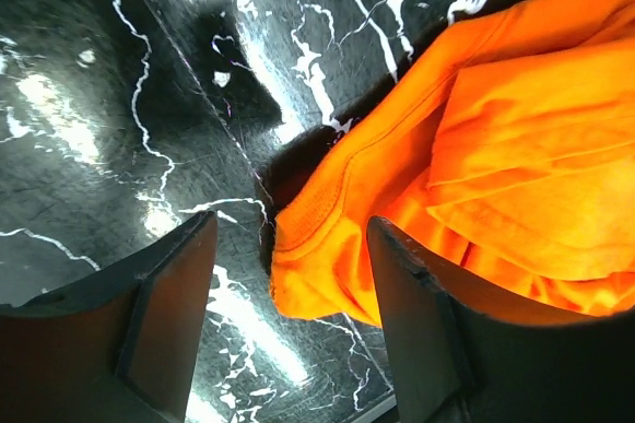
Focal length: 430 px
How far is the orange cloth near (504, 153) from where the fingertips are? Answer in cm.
10.3 centimetres
